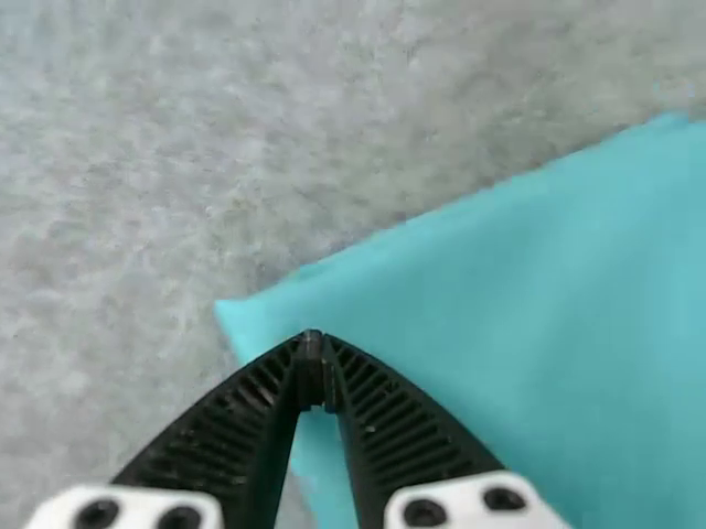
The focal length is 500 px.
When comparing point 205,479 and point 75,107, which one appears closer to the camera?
point 205,479

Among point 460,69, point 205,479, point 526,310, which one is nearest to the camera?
point 205,479

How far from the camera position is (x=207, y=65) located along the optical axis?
0.164 meters

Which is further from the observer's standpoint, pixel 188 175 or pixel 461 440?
pixel 188 175

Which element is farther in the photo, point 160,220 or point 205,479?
point 160,220

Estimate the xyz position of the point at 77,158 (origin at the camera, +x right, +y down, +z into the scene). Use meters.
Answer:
(-0.082, -0.031, 0.156)

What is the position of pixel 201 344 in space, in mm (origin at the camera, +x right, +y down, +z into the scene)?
(-42, 25, 150)

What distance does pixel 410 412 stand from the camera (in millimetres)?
99

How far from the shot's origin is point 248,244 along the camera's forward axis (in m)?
0.155

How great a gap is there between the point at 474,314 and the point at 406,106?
72 mm

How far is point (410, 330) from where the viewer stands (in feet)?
0.472

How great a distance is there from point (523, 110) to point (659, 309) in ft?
0.245

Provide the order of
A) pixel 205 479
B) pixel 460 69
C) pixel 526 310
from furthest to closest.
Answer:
pixel 460 69, pixel 526 310, pixel 205 479

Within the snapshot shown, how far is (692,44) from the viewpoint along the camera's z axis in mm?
176

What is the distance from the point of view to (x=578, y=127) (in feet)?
0.553

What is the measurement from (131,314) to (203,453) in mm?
76

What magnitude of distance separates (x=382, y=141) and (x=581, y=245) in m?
0.069

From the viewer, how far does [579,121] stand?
0.554 feet

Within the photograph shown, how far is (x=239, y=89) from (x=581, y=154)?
0.362ft

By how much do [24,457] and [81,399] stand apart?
0.022 metres

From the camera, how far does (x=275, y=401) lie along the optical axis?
102mm

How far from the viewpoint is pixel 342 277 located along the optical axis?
0.146 m

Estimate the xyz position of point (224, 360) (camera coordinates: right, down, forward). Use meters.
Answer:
(-0.035, 0.030, 0.149)
